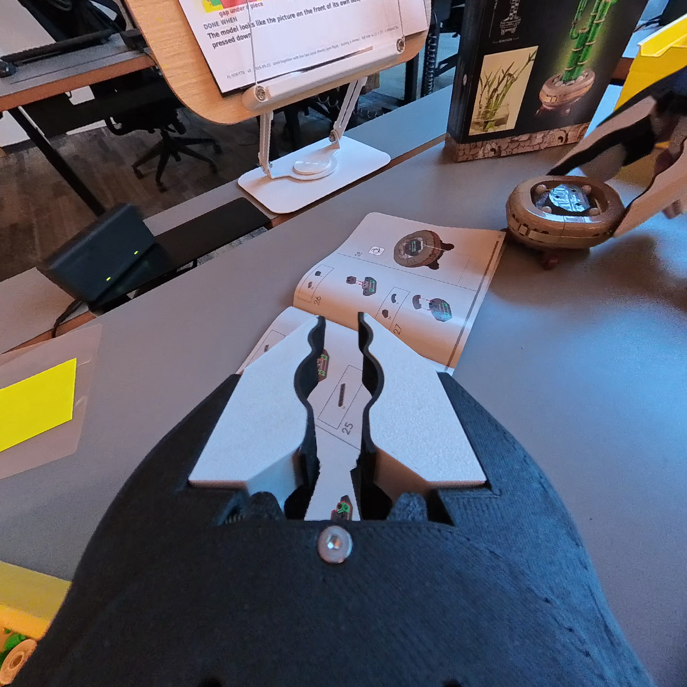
**Depth to the round tan brick-built pot at pixel <563, 208>, please.**
278 millimetres

**Depth to the grey worktop at pixel <557, 371>, please.**
239 millimetres

**Depth to the open white instruction booklet at pixel <401, 282>, please.**
303 millimetres

**Depth to point <346, 4>, please.**
316 millimetres

**Depth to point <191, 79>, please.**
282 millimetres

**Depth to point <284, 68>, please.**
306 millimetres

